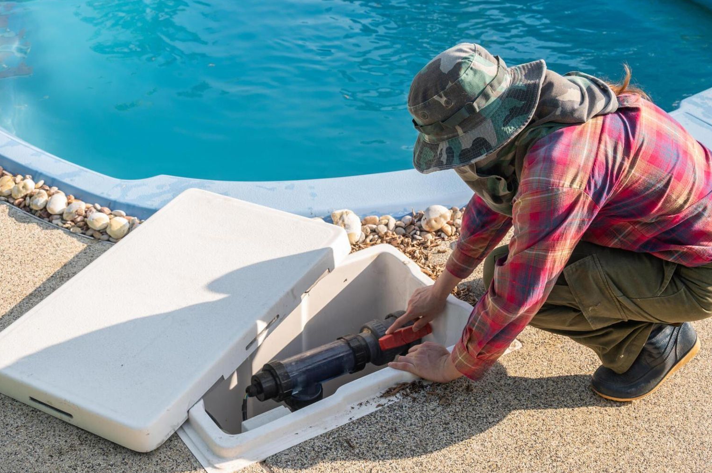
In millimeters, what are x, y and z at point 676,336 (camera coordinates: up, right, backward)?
(-295, 943, -2087)

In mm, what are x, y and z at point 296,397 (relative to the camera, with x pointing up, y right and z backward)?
(-479, -175, -2119)

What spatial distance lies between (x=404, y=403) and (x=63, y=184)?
1919 mm

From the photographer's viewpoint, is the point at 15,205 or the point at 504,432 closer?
the point at 504,432

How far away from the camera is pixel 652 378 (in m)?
2.08

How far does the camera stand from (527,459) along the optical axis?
1.93m

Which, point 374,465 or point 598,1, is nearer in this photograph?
point 374,465

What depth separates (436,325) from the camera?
2.35 metres

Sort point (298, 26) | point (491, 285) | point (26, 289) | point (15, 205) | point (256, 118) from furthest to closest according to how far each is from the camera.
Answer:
point (298, 26), point (256, 118), point (15, 205), point (26, 289), point (491, 285)

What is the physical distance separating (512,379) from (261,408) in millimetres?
877

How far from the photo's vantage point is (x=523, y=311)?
170 centimetres

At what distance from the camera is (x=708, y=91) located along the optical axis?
3.87 m

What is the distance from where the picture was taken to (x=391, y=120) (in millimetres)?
5064

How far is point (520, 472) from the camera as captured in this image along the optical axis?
1893mm

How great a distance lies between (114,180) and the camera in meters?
3.19

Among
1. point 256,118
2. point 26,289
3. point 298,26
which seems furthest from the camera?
point 298,26

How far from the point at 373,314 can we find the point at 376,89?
3.01 metres

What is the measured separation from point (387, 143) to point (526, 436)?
3.12 meters

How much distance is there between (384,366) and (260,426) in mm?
527

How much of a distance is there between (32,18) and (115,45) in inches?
33.4

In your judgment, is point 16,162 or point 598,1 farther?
point 598,1

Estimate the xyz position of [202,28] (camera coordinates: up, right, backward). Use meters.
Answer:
(1.72, -1.27, -6.03)

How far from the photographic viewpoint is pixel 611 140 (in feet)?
5.37
